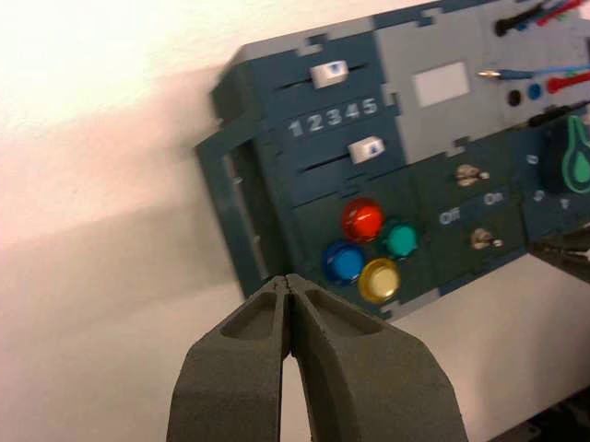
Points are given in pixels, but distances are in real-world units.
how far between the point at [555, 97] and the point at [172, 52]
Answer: 0.323 meters
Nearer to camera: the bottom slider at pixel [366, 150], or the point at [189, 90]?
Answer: The bottom slider at pixel [366, 150]
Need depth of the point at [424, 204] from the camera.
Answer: 0.311 meters
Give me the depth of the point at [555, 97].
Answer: 0.358 meters
